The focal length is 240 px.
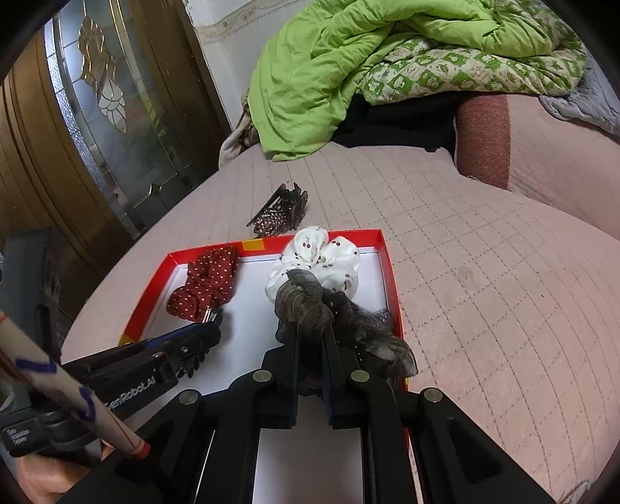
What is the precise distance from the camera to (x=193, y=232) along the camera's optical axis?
363 mm

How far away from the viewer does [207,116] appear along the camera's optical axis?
76.2 cm

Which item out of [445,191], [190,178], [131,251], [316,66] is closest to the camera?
[445,191]

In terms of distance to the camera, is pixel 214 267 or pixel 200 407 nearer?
pixel 200 407

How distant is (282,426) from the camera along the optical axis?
6.5 centimetres

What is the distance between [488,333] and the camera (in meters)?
0.153

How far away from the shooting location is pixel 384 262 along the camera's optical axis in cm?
20.6

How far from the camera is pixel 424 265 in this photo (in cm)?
21.8

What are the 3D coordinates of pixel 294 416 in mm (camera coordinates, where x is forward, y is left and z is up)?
(67, 4, -49)

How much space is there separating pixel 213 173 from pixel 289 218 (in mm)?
775

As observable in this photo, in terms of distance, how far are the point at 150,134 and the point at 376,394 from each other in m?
0.942

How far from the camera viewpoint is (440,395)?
0.206ft

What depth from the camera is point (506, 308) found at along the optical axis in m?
0.159

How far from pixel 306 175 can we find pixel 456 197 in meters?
0.246

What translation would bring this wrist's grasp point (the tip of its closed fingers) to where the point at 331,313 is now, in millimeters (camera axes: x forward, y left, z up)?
(10, -14, 9)

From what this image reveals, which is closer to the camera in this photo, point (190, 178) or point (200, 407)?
point (200, 407)

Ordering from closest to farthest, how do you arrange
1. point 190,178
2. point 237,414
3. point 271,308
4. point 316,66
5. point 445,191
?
point 237,414 → point 271,308 → point 445,191 → point 316,66 → point 190,178

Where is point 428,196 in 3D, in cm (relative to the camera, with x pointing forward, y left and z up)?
(29.3, -17.3, 10.0)

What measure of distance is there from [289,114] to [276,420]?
48.4cm

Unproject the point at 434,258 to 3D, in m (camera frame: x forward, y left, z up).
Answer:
(0.221, -0.133, 0.010)

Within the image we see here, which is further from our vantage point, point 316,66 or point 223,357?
point 316,66

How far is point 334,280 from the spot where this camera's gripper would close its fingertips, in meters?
0.054

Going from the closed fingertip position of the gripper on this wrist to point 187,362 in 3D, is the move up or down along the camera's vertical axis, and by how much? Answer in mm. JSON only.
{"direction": "down", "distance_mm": 23}

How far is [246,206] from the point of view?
372 mm

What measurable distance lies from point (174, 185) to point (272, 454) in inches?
35.90

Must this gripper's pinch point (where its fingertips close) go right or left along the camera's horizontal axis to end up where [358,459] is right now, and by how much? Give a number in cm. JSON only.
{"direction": "right", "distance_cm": 3.2}

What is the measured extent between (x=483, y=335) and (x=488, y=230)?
0.489 feet
